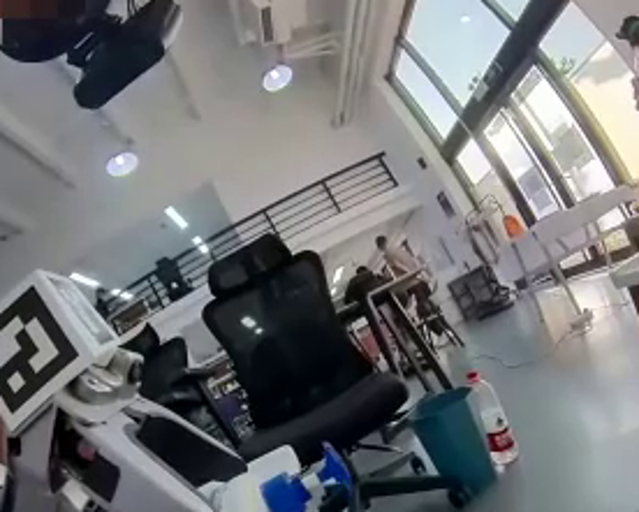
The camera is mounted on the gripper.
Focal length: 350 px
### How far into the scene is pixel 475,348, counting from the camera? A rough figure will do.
about 3.4 m

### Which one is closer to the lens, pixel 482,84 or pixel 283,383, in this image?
pixel 283,383

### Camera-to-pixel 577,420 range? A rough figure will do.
about 1.0 m

